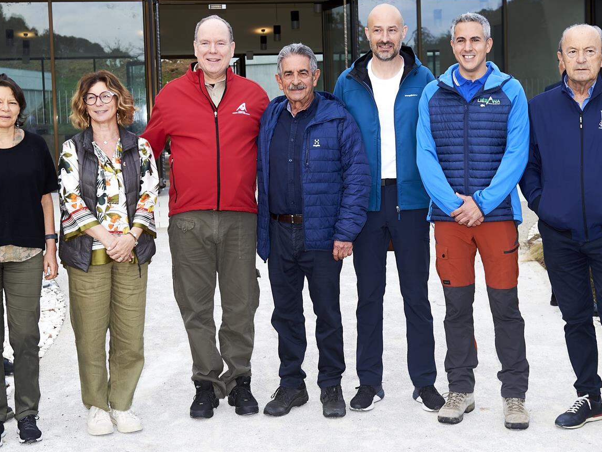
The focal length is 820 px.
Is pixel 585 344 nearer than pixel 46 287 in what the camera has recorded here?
Yes

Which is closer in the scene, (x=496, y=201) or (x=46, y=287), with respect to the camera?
(x=496, y=201)

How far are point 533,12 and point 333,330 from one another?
10543 mm

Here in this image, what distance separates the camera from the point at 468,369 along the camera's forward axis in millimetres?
4567

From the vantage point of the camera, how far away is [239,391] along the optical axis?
4.76 m

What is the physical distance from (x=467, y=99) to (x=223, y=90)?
1.37 m

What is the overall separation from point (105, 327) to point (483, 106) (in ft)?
7.71

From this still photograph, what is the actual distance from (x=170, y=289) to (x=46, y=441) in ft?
11.1

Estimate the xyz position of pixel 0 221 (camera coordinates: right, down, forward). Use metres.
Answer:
(-1.51, -0.02, 4.18)

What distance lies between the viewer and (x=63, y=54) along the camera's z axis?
512 inches

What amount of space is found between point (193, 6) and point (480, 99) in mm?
9977

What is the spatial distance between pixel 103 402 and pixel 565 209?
267 cm

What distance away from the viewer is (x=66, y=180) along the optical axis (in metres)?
4.27

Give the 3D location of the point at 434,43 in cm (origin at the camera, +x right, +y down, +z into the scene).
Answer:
(225, -307, 1358)

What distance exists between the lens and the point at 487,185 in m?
4.34

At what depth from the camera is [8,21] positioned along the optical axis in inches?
507

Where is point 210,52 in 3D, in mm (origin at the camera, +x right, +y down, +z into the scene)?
(-497, -951, 4486)

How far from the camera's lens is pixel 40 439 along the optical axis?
4.42m

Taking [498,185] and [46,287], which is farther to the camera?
[46,287]

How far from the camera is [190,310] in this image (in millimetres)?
4696

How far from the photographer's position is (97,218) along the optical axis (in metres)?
4.35
